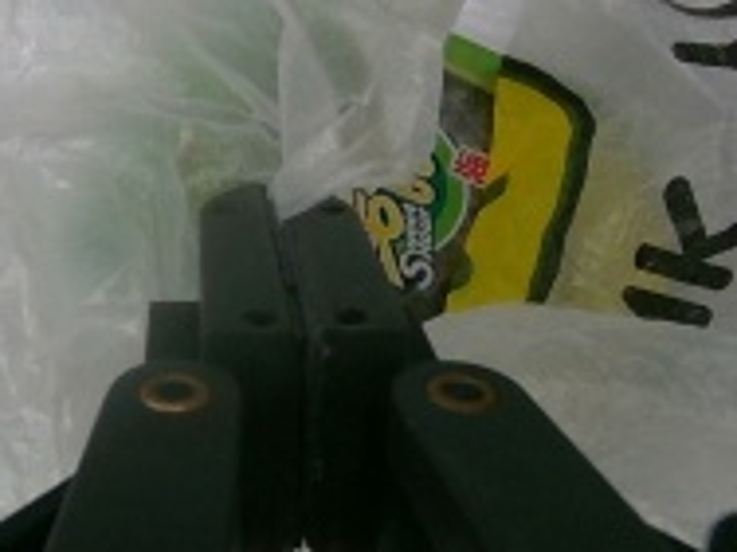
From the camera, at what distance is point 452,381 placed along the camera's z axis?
78 millimetres

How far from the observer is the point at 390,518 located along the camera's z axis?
0.081 m

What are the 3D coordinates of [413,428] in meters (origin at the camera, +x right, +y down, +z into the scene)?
(0.003, 0.012, 0.071)

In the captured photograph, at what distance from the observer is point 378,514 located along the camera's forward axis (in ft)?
0.272

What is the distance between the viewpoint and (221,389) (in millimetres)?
72

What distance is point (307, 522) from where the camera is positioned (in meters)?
0.084

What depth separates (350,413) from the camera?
8.1 cm

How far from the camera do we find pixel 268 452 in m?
0.081

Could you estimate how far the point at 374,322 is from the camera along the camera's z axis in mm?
82

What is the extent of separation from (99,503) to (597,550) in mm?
33

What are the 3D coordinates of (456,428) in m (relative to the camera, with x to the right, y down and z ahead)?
(0.006, 0.012, 0.071)

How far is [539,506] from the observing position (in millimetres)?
63

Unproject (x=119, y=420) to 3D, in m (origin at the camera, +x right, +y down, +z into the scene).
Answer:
(-0.020, 0.012, 0.067)
